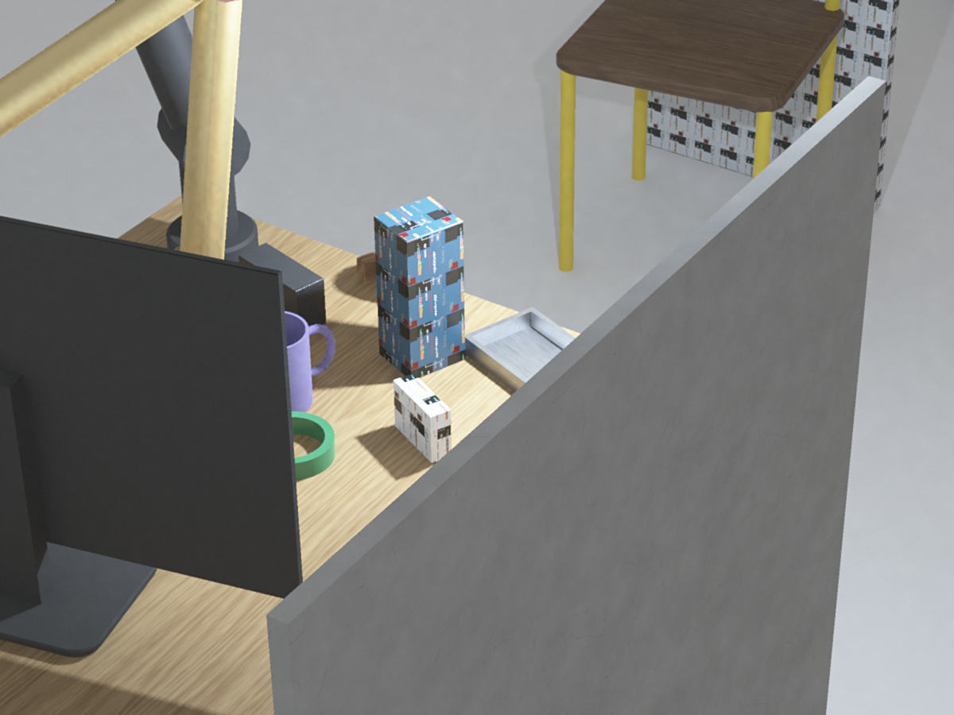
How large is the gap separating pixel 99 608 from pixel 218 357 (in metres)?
0.37

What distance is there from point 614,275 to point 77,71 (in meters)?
2.20

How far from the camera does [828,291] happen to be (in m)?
2.53

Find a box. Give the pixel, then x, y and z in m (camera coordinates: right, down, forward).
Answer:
(420,287), at (-0.065, -0.080, 2.745)

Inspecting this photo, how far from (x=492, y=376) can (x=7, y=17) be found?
310.8 cm

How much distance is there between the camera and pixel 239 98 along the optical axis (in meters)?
5.26

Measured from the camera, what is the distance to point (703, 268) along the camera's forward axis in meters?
2.24

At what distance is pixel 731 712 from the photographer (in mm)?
2683

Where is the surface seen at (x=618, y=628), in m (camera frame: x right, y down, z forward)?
(0.137, 0.261, 2.334)

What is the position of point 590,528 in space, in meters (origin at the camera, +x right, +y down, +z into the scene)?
(0.103, 0.156, 2.204)

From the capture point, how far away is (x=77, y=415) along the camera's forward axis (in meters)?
2.34

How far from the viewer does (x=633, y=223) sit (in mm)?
4813

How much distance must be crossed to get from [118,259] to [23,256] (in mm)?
102

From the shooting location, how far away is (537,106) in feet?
17.13

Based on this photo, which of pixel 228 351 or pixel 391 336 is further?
pixel 391 336

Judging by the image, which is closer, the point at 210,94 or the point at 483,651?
the point at 483,651

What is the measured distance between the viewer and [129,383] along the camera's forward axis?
229.5 cm

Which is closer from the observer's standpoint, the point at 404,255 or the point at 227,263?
the point at 227,263
